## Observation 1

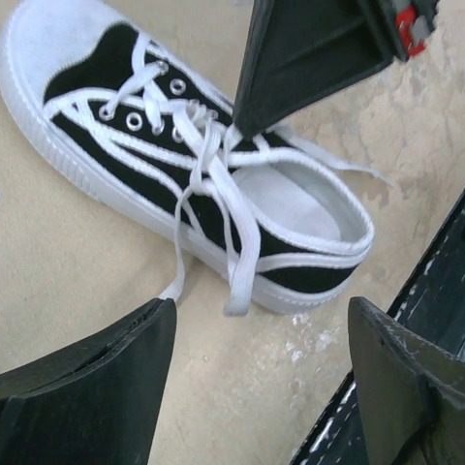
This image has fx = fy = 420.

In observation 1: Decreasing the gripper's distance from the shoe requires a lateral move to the left.
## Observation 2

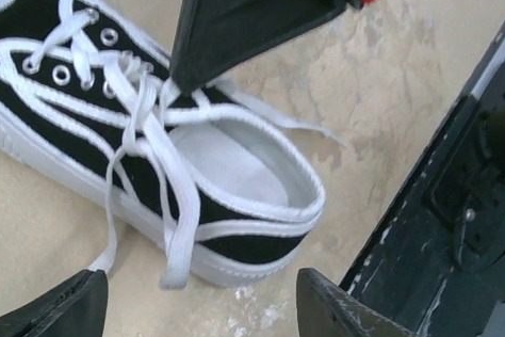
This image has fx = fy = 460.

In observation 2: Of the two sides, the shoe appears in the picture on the left.
